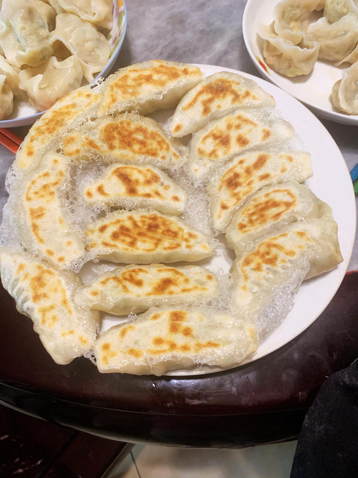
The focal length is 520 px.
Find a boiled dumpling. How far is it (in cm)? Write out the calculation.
Pixel: (174, 342)
Opposite edges: (94, 348), (254, 333)
Size in pixels = sqrt((254 - 94)^2 + (348 - 333)^2) = 161 px
True size ≈ 10.3 cm
Distance = focal length * true size / size in pixels = 520 * 10.3 / 161 = 33.3 cm
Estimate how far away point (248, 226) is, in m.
0.363
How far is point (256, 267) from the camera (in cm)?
34.7
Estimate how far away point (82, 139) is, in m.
0.389
